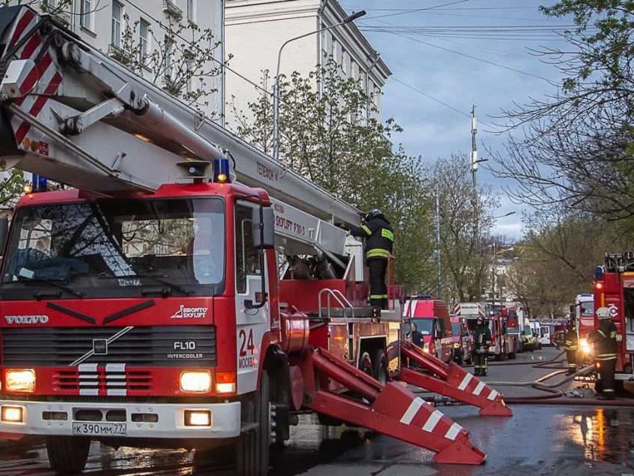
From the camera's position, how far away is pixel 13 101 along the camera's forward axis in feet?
21.2

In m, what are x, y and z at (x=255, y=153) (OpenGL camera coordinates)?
(-0.78, 1.07, -10.58)

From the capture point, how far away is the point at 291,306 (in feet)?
35.6

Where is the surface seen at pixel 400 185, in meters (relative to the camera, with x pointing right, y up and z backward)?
(3.10, 1.97, -31.28)

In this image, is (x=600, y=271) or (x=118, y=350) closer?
(x=118, y=350)

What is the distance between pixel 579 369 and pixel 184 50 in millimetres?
13990

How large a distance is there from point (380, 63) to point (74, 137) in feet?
206

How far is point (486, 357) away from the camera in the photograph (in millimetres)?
32662

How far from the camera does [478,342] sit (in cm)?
3373

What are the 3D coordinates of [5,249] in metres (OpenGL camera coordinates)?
(-3.03, -0.11, -8.27)

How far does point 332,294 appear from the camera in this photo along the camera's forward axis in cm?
1187

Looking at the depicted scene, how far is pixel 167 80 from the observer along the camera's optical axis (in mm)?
17977

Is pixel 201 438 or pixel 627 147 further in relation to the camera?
pixel 627 147

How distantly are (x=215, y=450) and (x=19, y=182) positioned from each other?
20.0 ft

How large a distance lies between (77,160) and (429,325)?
75.6 ft

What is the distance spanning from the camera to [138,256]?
8.00 meters

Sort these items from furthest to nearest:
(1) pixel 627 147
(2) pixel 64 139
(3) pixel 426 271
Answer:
(3) pixel 426 271 → (1) pixel 627 147 → (2) pixel 64 139

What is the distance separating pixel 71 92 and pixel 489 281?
5771cm

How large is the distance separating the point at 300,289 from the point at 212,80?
74.6ft

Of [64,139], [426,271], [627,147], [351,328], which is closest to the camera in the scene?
[64,139]

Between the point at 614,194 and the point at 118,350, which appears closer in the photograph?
the point at 118,350

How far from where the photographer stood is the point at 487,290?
66.0 m

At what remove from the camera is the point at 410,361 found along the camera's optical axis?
15.8m
